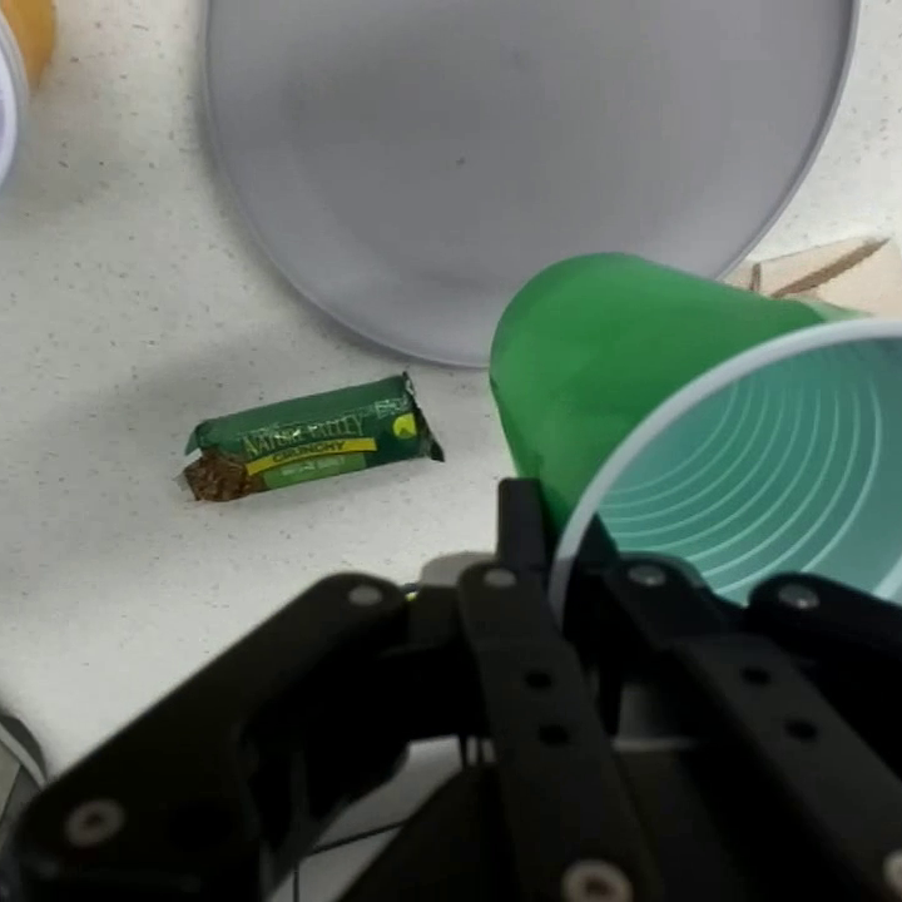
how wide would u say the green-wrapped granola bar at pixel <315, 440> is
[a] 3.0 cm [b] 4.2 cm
b
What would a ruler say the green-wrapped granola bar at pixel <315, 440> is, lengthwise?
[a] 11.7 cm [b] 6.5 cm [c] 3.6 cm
a
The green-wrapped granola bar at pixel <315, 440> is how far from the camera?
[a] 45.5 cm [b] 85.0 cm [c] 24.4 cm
a
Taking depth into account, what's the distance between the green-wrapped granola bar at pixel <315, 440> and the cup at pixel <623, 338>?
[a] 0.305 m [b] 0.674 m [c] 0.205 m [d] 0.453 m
a
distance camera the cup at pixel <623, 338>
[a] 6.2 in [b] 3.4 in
a
